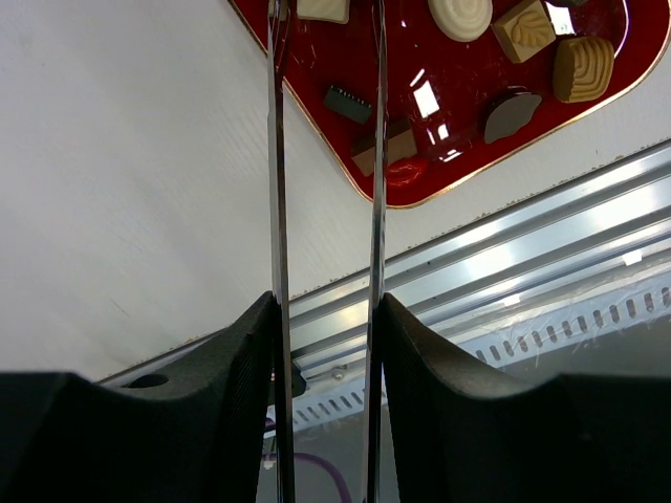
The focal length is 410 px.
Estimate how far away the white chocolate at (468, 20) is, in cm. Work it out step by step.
Actual size ≈ 2.6 cm
Endpoints: (435, 20), (490, 20)
Apparent size = 490 − 435 = 55 px
Depth = focal length × actual size / apparent size = 410 × 2.6 / 55 = 19.4 cm
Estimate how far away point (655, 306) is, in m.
0.287
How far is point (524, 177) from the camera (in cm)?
24.7
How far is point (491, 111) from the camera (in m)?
0.215
